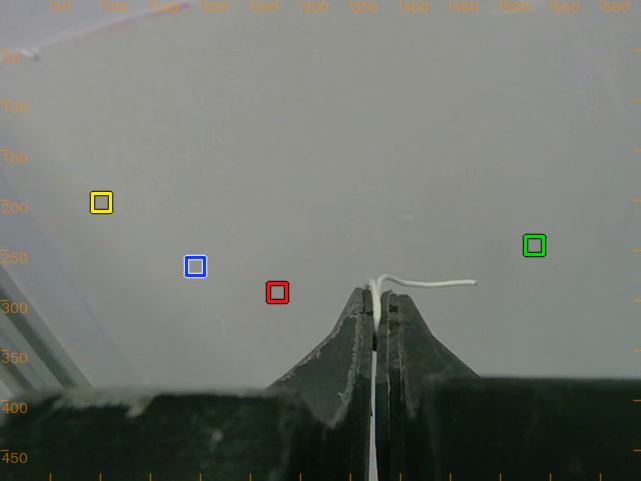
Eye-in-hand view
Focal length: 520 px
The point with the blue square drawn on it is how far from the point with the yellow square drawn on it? The real-world distance between the point with the yellow square drawn on it and the point with the blue square drawn on it is approximately 6.8 centimetres.
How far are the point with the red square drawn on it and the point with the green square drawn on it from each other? The distance of the point with the red square drawn on it from the point with the green square drawn on it is about 16.5 centimetres.
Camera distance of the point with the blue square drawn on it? From where the picture was taken, the point with the blue square drawn on it is about 34.7 centimetres away.
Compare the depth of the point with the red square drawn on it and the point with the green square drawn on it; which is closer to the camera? From the camera's viewpoint, the closer of the point with the red square drawn on it and the point with the green square drawn on it is the point with the green square drawn on it.
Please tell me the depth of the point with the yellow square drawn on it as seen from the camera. From the lens, the point with the yellow square drawn on it is about 33.7 centimetres away.
